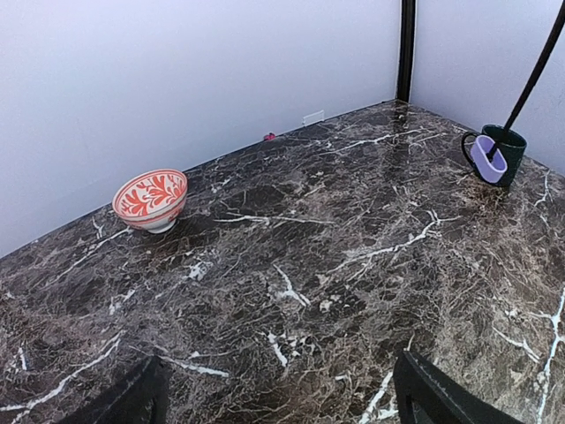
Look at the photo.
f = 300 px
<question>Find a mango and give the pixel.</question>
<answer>This image doesn't seem to have a mango in it.</answer>
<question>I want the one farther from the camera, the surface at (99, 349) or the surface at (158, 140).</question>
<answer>the surface at (158, 140)</answer>
